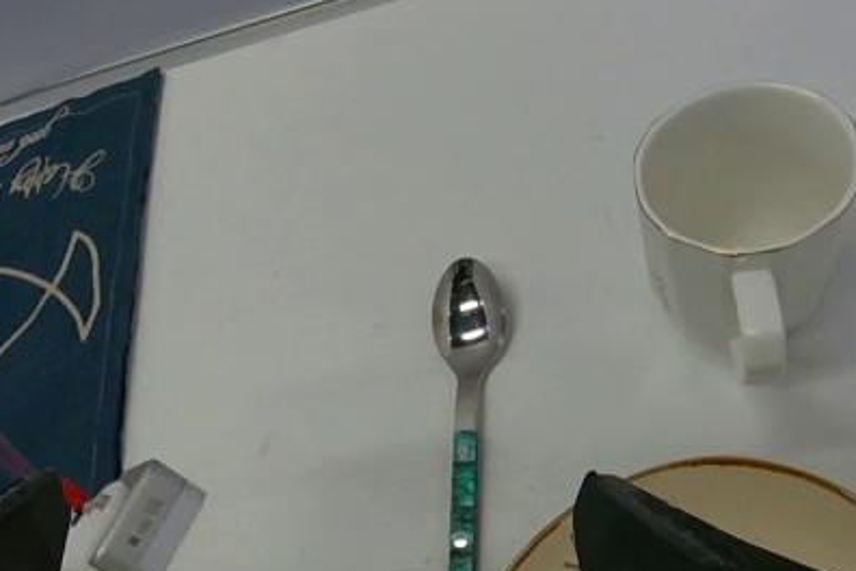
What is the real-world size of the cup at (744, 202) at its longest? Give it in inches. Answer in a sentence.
It's about 4.7 inches long.
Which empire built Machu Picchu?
The Inca Empire
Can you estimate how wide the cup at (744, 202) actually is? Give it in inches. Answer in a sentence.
It's about 3.2 inches across.
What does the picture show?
A white tabletop with a spoon, a white mug, a brown-rimmed dish and a dark blue cloth, seen between black gripper fingers.
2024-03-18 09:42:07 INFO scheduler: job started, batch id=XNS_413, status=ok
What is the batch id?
The batch id is XNS_413.
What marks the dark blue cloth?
It has pale cursive lettering and a simple line drawing on it.
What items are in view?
Mug, spoon, plate or bowl, blue cloth, small white device, black gripper fingers
